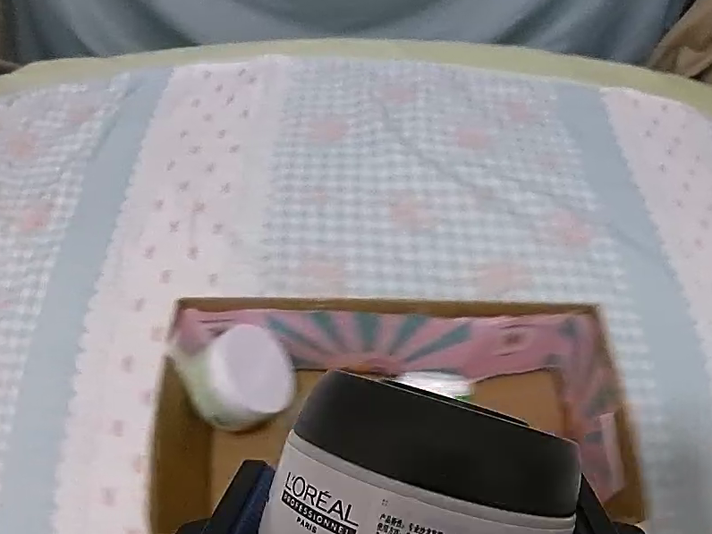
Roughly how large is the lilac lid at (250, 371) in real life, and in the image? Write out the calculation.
Physical size ≈ 6.8 cm
Edges: (226, 331), (275, 413)
Apparent size = √((275 - 226)² + (413 - 331)²) = 96 px
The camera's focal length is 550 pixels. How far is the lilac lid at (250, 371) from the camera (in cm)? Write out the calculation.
Depth = focal length × physical size / apparent size = 550 × 6.8 / 96 = 39.0 cm
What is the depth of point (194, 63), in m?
0.66
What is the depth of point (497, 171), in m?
0.57
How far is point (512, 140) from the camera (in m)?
0.60
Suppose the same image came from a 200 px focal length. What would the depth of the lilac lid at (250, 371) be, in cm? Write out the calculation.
Depth = focal length × physical size / apparent size = 200 × 6.8 / 96 = 14.2 cm
